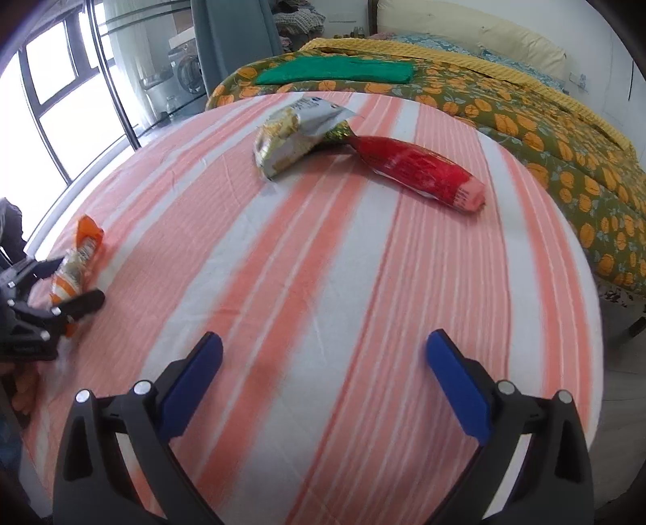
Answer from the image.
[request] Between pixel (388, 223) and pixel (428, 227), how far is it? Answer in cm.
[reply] 2.8 centimeters
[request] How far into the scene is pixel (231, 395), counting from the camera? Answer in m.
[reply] 0.104 meters
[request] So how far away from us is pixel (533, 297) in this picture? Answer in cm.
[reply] 11.7 centimeters
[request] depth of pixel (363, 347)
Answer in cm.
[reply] 11.6 centimeters
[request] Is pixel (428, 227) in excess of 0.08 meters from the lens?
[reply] Yep
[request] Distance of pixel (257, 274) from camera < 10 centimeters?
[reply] Nope
